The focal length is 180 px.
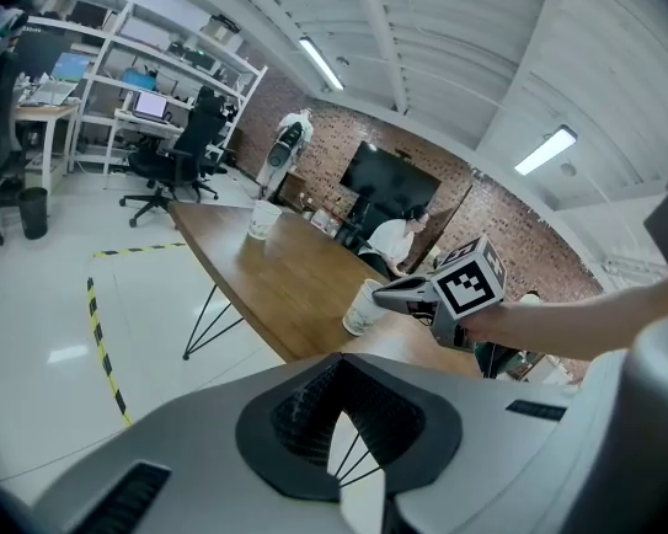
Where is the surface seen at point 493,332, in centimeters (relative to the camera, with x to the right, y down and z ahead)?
(20.4, 8.8, 18.7)

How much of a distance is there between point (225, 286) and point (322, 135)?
398.8 centimetres

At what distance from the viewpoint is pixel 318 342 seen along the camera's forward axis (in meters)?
0.306

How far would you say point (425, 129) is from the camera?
250.2 centimetres

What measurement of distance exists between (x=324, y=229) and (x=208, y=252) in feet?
9.228

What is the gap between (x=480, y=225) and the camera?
244.7 cm

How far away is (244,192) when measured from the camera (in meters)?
3.003

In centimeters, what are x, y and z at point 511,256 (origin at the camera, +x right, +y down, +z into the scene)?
(286.7, -13.1, 229.8)

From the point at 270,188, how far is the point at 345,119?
203.9 centimetres

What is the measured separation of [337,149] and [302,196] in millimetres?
1178

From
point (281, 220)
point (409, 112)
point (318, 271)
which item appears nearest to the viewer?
point (318, 271)

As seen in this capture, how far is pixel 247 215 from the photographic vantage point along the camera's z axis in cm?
57.0

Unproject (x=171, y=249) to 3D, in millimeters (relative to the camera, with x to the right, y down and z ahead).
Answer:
(-1220, -117, 1144)

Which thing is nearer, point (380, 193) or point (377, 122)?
point (380, 193)

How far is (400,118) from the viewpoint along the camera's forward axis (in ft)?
8.596

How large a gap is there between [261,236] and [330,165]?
11.104 feet

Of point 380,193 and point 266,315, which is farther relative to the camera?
point 380,193

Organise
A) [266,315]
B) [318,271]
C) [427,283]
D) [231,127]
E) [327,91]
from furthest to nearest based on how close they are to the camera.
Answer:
[327,91] > [231,127] > [318,271] > [266,315] > [427,283]

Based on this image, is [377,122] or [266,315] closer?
[266,315]

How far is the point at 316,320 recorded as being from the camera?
35.1 centimetres

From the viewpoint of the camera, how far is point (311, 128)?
2.672 meters

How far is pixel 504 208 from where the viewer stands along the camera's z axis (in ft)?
7.314

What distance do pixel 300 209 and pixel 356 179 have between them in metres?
1.636
